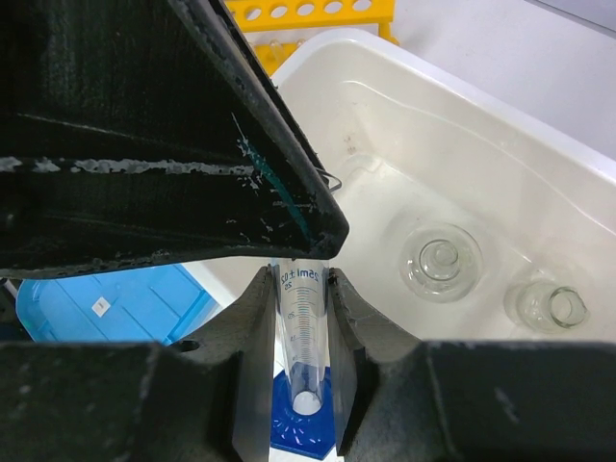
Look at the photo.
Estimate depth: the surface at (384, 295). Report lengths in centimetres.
41.4 cm

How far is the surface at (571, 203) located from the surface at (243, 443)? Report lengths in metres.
0.291 m

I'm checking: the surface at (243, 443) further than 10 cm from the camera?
no

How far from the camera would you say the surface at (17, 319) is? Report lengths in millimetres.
501 mm

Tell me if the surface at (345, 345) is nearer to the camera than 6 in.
yes

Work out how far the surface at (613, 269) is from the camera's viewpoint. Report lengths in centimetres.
28.4 cm

